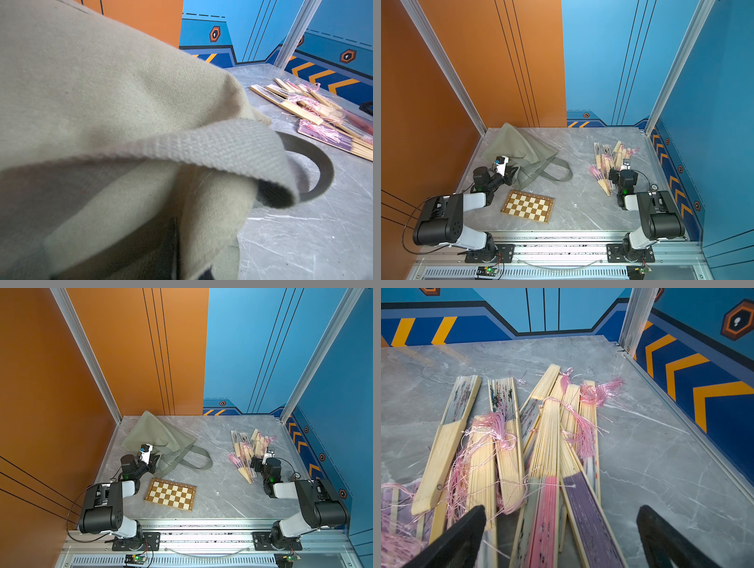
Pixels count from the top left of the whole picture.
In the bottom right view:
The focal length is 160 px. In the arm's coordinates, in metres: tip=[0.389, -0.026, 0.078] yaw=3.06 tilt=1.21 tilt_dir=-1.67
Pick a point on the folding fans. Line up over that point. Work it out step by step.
Folding fans: at (547, 445)
Going straight down, the gripper lands at: (561, 530)
Gap right in the image ~ -0.015 m
Gap up in the image ~ 0.073 m
Image right, in the arm's axes = (cos(yaw), sin(yaw)) = (cos(3.06), sin(3.06)) = (-0.997, 0.082)
Image up, in the arm's axes = (-sin(yaw), cos(yaw)) = (-0.082, -0.997)
Move = gap right * image right + gap up * image up = -0.015 * (-0.997, 0.082) + 0.073 * (-0.082, -0.997) = (0.009, -0.074) m
New position = tip + move = (0.389, -0.026) + (0.009, -0.074) = (0.398, -0.100) m
Distance to move = sqrt(0.009**2 + (-0.074)**2) = 0.075 m
Lined up to begin with (within 0.02 m)? 0.075 >= 0.02, so no
